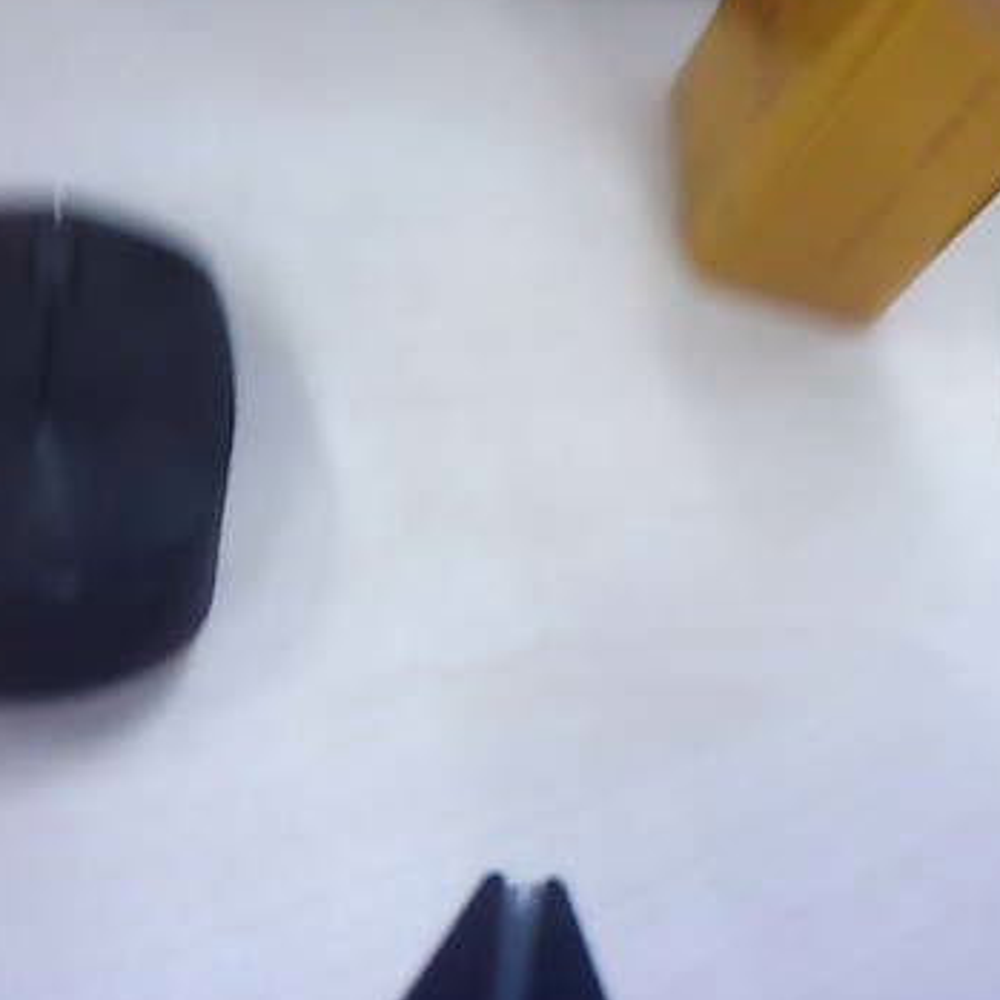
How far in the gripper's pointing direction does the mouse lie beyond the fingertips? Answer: ~112 millimetres
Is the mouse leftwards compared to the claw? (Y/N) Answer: Y
